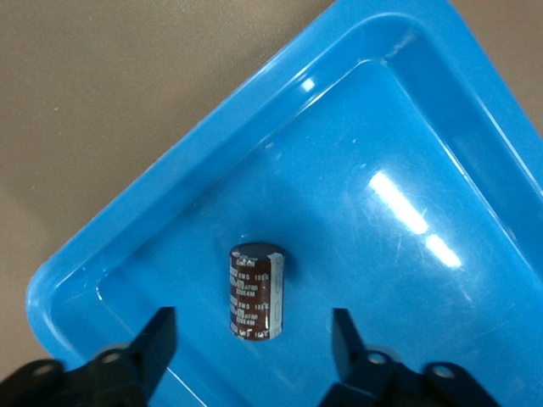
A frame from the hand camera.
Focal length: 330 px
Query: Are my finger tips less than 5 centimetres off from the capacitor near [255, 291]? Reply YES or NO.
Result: YES.
